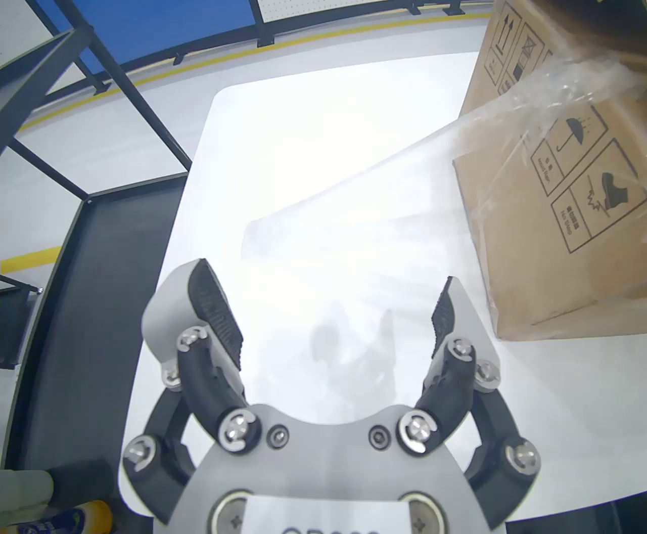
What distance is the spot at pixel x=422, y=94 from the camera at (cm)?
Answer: around 35 centimeters
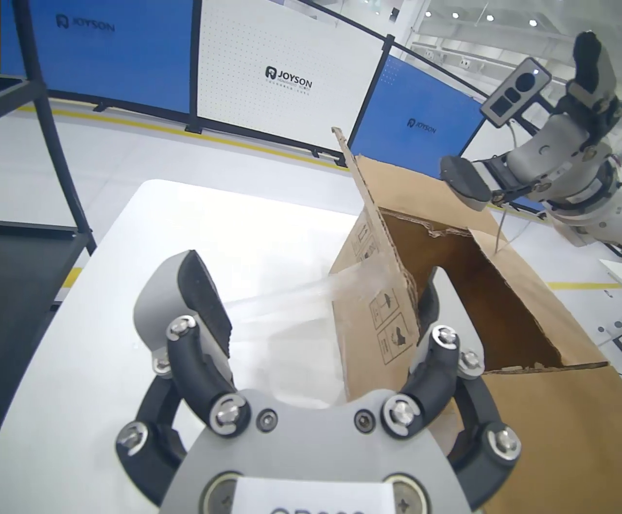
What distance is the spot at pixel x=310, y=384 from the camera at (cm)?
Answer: around 30 centimeters
